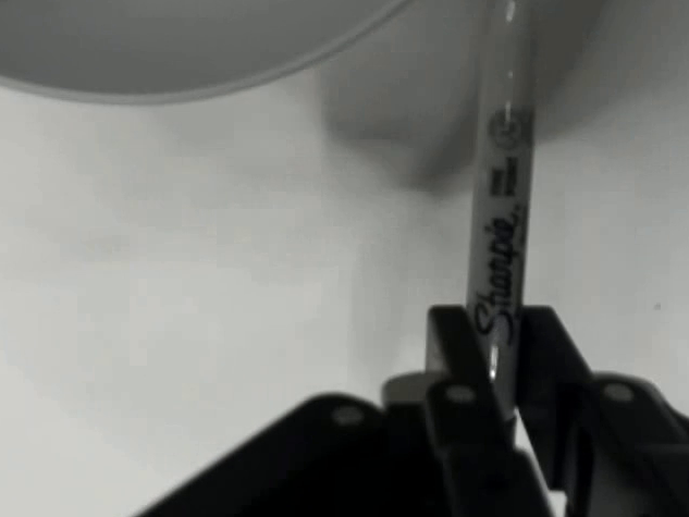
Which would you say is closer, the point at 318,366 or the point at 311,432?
the point at 311,432

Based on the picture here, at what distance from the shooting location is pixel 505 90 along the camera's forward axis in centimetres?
15.4

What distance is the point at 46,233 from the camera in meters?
0.244

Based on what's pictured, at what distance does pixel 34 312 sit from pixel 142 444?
0.057m

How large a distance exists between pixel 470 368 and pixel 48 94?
3.80 inches

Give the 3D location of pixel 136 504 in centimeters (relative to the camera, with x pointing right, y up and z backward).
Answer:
(-7.3, -8.7, -28.0)

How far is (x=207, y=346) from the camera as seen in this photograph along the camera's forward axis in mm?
254

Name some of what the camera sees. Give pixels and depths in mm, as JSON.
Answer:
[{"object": "marker", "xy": [505, 151], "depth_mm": 156}, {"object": "bowl", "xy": [110, 9], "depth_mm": 184}]

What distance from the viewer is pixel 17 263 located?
0.248 m

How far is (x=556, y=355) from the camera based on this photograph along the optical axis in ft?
0.472

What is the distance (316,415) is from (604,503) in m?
0.044

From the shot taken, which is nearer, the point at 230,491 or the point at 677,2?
the point at 230,491

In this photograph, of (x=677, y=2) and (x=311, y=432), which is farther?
(x=677, y=2)

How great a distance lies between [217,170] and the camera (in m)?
0.232

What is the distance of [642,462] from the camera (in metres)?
0.102

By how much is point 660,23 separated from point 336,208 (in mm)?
99

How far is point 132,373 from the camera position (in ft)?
0.853

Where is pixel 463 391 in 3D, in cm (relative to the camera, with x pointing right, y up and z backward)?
(1.9, -2.1, -12.8)
